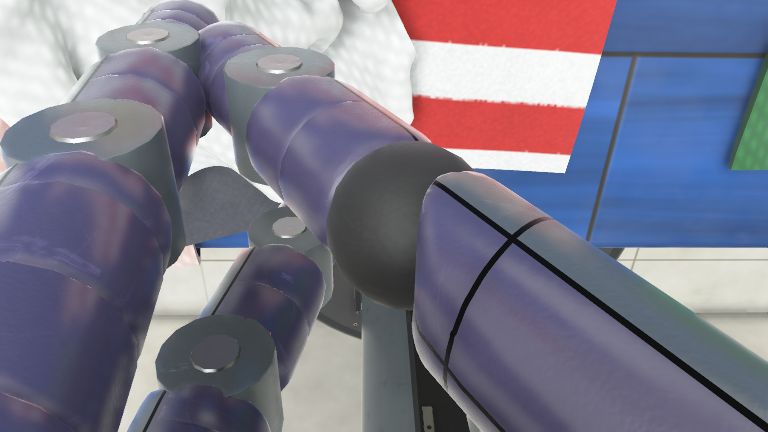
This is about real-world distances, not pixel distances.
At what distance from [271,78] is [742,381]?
0.265ft

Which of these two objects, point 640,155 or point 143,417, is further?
point 640,155

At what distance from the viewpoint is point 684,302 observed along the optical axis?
4.497 feet

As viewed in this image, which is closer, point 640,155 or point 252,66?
point 252,66

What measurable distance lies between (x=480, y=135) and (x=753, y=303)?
4.445 ft

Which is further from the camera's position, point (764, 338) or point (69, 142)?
point (764, 338)

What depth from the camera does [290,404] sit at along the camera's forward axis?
1.162 m

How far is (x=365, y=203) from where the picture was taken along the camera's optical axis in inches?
3.04

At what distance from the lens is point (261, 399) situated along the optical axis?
109mm

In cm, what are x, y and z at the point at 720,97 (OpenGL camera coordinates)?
(15.3, 5.4, -28.3)

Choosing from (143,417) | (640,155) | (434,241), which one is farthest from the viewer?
(640,155)

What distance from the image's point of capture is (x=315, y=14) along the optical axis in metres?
0.223

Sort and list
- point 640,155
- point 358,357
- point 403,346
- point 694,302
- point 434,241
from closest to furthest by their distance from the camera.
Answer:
1. point 434,241
2. point 640,155
3. point 403,346
4. point 358,357
5. point 694,302

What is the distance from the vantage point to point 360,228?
0.253ft

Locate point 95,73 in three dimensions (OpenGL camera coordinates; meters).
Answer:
(-0.049, 0.024, -0.105)

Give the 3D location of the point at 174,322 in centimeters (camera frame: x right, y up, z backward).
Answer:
(-44.8, -22.8, -133.1)

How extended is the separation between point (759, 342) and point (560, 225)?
1494mm

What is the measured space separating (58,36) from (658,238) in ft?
0.950

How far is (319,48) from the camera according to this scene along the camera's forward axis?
0.248 metres

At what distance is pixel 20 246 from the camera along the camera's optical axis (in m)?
0.062

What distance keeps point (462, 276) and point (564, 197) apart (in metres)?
0.262

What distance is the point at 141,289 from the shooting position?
0.071 m
